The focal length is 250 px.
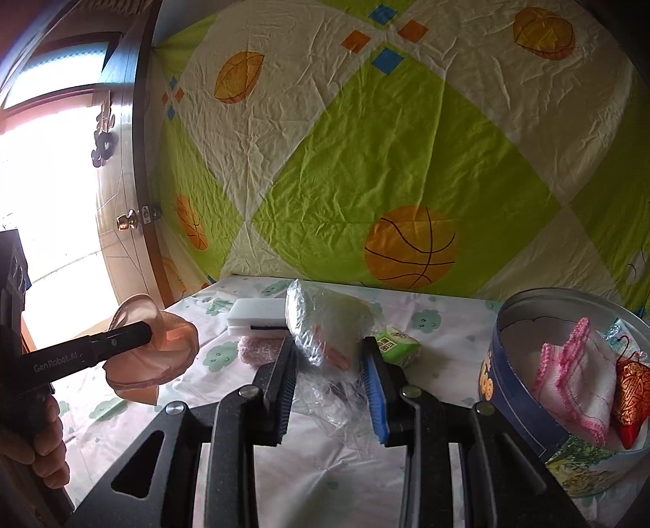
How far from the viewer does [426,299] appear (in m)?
0.388

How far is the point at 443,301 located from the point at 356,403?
0.317 metres

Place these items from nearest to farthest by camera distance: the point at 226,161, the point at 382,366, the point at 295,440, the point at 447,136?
the point at 382,366 → the point at 295,440 → the point at 447,136 → the point at 226,161

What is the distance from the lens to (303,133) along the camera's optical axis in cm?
35.3

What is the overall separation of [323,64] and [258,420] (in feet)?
1.457

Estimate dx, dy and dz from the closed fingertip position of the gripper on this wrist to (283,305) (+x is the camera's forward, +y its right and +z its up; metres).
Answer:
(0.178, -0.056, 0.005)

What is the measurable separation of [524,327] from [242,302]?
1.244ft

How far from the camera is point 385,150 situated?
31.2 cm

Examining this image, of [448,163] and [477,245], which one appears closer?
[448,163]

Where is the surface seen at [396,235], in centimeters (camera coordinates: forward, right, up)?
(35.9, 10.3, 6.6)

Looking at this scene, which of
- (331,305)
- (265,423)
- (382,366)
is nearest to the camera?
(265,423)

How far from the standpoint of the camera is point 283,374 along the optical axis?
90mm

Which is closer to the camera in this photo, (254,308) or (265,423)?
(265,423)

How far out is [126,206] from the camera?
61.3 cm

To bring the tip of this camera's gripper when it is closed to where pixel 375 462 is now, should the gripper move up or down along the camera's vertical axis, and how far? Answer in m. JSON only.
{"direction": "down", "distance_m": 0.107}

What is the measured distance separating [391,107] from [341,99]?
7.9 centimetres

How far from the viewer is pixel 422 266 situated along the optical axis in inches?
14.84

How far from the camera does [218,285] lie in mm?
559

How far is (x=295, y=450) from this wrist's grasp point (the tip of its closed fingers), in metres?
0.119

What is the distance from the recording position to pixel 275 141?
0.381 metres

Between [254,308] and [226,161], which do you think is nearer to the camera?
[254,308]

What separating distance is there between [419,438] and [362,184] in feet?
1.139

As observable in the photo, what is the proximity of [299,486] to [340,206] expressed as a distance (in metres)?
0.364

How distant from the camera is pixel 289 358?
103 mm

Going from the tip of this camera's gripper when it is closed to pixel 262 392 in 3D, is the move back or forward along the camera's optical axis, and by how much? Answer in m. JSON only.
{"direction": "back", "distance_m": 0.051}

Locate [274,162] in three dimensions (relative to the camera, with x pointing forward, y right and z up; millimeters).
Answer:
(398, -94, 207)

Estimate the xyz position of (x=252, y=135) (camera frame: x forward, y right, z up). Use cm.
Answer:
(39.3, -14.0, 26.9)
